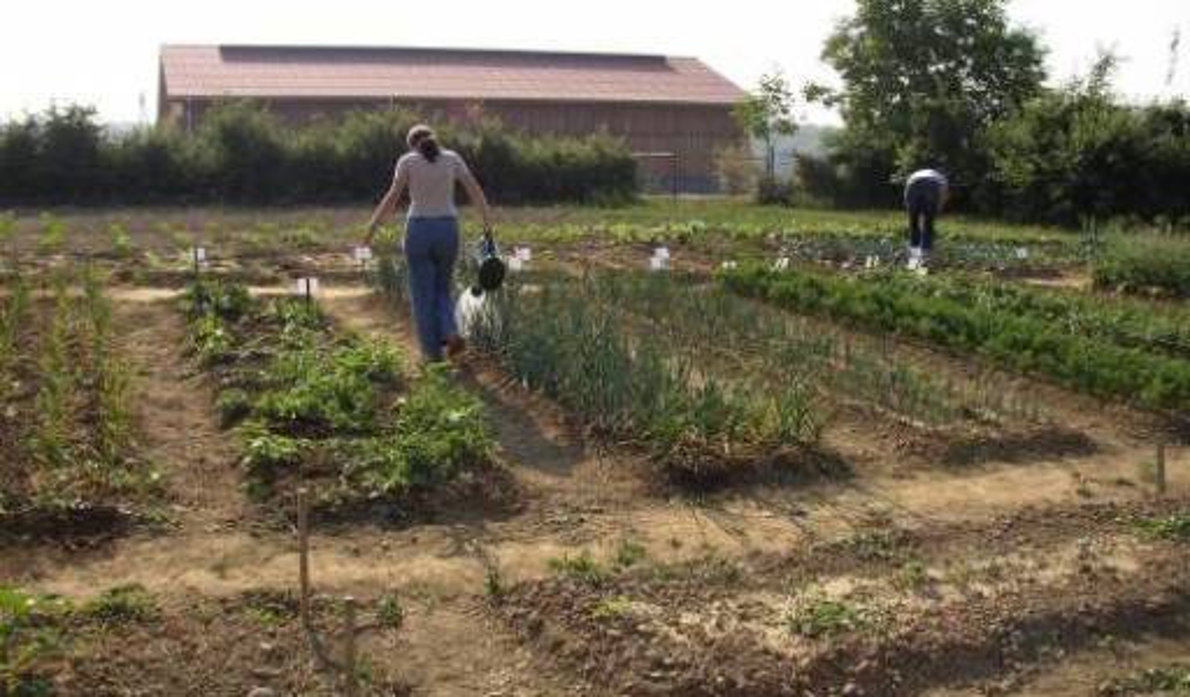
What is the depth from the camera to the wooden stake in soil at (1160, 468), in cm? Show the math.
Edges: (1159, 441), (1160, 495)
Actual size across the line of sight ≈ 26.0 cm
Apparent size = √((1160 - 1159)² + (495 - 441)²) = 54 px
Focal length ≈ 1310 px
Distance from the camera = focal length × actual size / apparent size = 1310 × 26.0 / 54 = 630.7 cm
